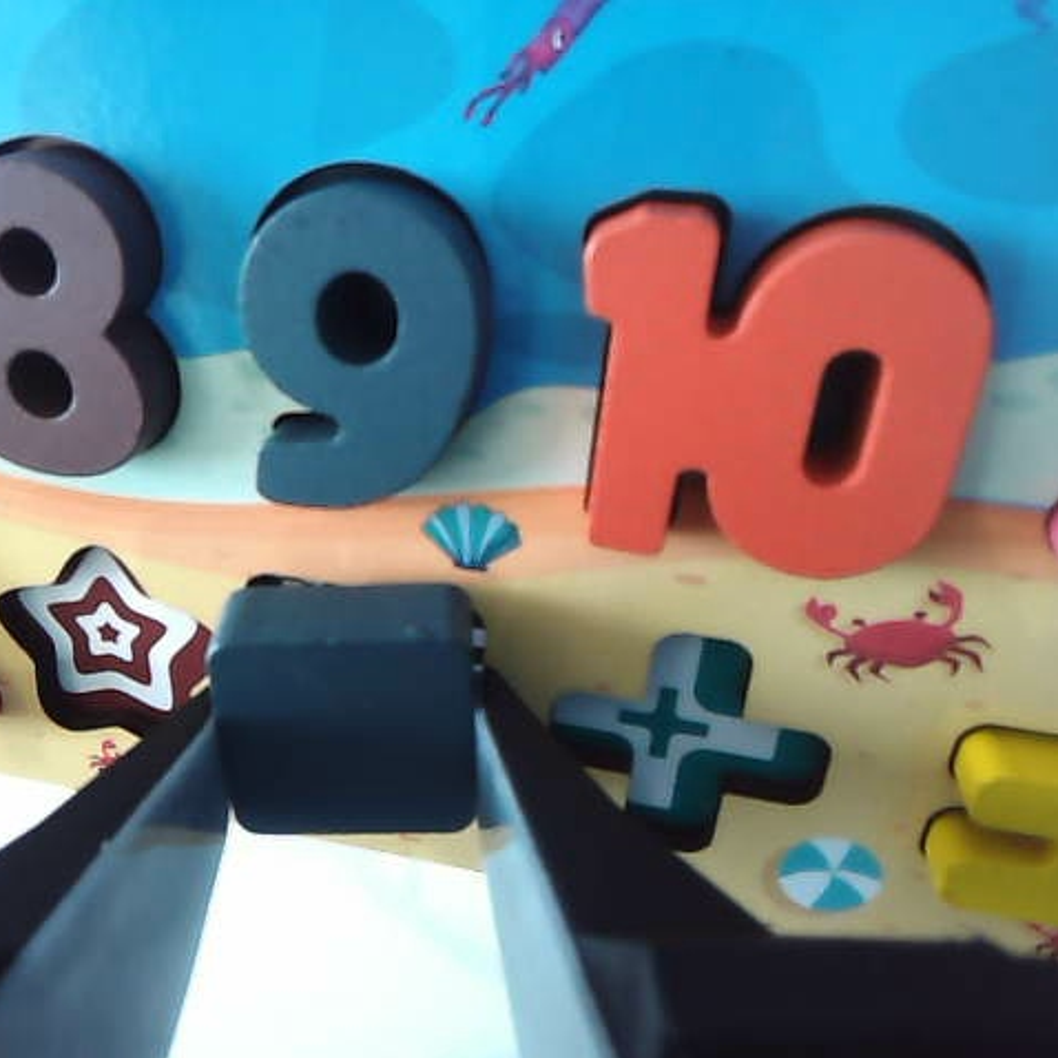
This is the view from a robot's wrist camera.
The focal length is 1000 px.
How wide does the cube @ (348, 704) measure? Approximately 3.0 cm
